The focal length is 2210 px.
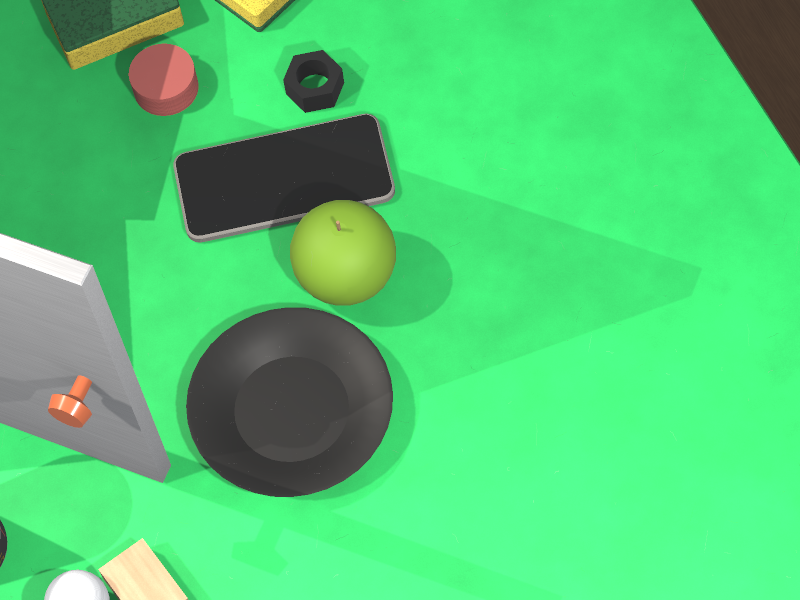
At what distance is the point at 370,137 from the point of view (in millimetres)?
1619

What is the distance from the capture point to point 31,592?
1485 millimetres

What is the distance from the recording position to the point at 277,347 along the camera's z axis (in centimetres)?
154.8

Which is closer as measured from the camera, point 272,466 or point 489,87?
point 272,466

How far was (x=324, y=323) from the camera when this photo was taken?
5.068 feet

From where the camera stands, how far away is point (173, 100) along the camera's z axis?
1632 mm

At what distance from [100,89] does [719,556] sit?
1.903 ft

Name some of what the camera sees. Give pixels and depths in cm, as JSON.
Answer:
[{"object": "nut", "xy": [309, 68], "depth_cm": 164.8}, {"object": "phone", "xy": [281, 176], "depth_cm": 160.9}]

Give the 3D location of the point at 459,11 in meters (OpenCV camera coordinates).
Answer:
(0.045, -0.218, 1.674)

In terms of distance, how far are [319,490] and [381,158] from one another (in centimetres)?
26.6

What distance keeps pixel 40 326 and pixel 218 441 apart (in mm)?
218

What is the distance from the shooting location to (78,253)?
1599 millimetres

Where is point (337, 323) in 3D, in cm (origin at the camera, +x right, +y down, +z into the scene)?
(-4.4, 1.6, 154.2)

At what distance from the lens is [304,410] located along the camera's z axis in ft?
5.016

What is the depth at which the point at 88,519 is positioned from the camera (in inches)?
59.30

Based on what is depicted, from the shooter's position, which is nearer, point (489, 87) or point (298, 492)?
point (298, 492)

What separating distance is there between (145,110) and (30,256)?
41.2cm
